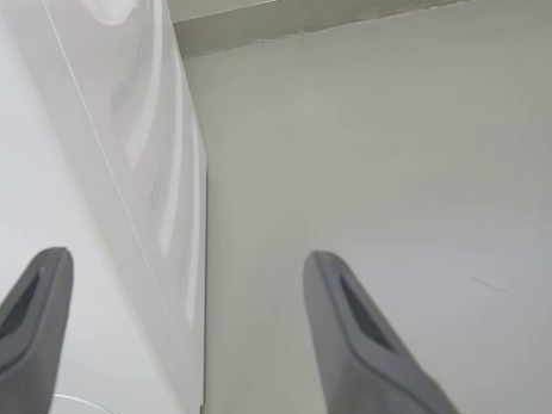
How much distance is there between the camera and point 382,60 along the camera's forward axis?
912 millimetres

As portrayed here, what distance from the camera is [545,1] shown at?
3.135 feet

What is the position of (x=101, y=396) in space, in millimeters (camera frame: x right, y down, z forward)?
(-123, 135, 410)

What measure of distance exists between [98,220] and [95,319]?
0.247 feet

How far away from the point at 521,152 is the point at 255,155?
1.015 ft

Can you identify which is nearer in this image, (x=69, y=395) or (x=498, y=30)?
(x=69, y=395)

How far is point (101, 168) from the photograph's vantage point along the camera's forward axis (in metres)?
0.33

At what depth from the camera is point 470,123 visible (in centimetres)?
76.3

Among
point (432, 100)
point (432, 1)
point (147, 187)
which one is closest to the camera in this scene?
point (147, 187)

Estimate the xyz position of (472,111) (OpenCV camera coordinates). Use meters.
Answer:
(0.243, -0.121, 0.781)

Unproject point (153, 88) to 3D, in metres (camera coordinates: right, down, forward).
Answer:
(-0.105, -0.102, 0.492)

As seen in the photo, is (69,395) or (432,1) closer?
(69,395)

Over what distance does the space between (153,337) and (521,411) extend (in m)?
0.29

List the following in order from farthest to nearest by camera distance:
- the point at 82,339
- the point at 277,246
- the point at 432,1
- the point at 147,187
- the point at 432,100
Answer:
the point at 432,1
the point at 432,100
the point at 277,246
the point at 147,187
the point at 82,339

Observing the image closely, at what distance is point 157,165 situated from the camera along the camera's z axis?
47.3 cm

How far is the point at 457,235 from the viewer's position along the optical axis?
63.0 cm

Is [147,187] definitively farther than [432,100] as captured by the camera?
No

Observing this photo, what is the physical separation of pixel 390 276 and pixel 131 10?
35.2 centimetres

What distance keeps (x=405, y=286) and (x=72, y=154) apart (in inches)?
15.38

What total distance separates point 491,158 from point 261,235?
27.4 cm

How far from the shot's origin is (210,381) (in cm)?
54.1

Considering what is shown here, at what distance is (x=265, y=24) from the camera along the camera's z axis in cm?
100.4

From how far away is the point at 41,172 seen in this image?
0.28m
